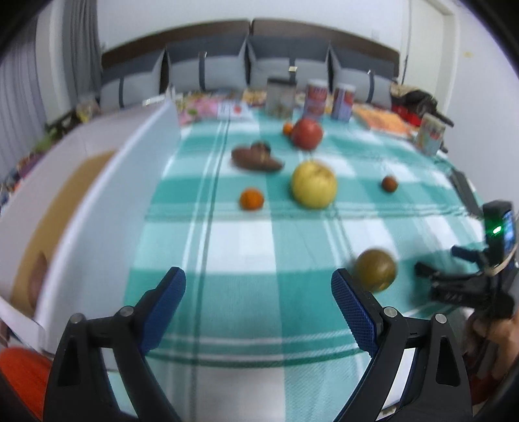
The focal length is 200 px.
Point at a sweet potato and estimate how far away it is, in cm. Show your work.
Position in the image: (256, 159)
Edges: (231, 155), (279, 161)
Apparent span = sqrt((279 - 231)**2 + (161 - 155)**2) = 48 px
True span ~ 8.1 cm
Distance = focal length * true span / apparent span = 200 * 8.1 / 48 = 33.8 cm
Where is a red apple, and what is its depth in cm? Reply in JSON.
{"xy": [307, 133], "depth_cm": 35.5}
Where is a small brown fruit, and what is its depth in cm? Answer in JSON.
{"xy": [389, 184], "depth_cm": 29.4}
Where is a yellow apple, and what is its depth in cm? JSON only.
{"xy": [314, 185], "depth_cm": 24.4}
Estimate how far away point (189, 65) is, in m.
0.99
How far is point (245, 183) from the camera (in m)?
0.31
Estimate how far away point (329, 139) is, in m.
0.44
